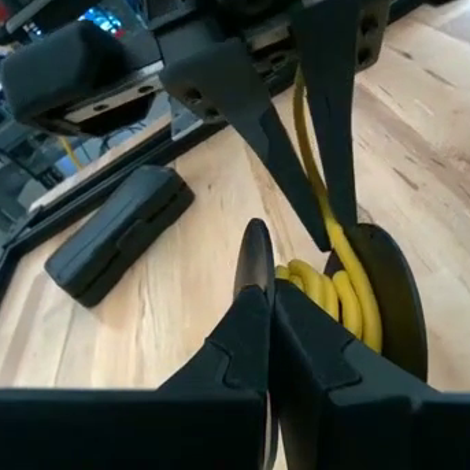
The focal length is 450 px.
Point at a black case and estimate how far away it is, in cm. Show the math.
Location: (118, 233)
Edge pixels: (64, 290), (176, 173)
Size in the image = sqrt((176 - 64)**2 + (290 - 173)**2) = 162 px
Actual size ~ 15.3 cm
Distance = focal length * actual size / size in the image = 450 * 15.3 / 162 = 42.5 cm
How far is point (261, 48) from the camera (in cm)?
16.2
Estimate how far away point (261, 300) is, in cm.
9.1
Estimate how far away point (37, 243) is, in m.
0.61
